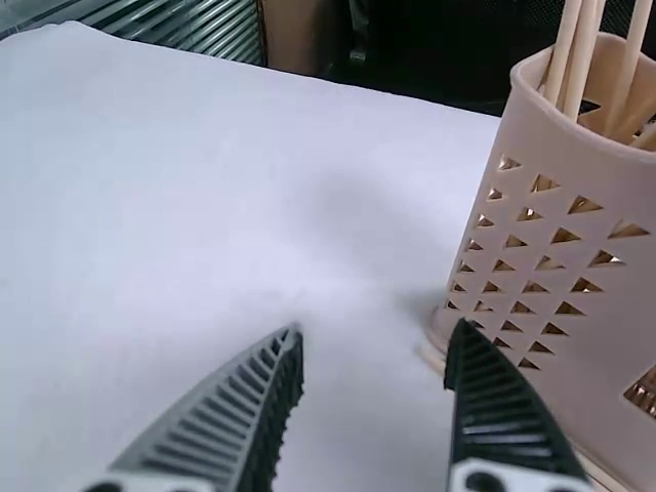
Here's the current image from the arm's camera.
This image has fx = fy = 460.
Depth estimate for point (x=332, y=469), please.
[A] 50 mm
[B] 220 mm
[C] 105 mm
B
Depth estimate for the basket at (x=559, y=247), please.
[A] 176 mm
[B] 87 mm
A
Depth estimate for point (x=388, y=157), please.
[A] 217 mm
[B] 69 mm
[C] 122 mm
[D] 387 mm
D
Depth estimate for point (x=478, y=38), please.
[A] 1001 mm
[B] 632 mm
B
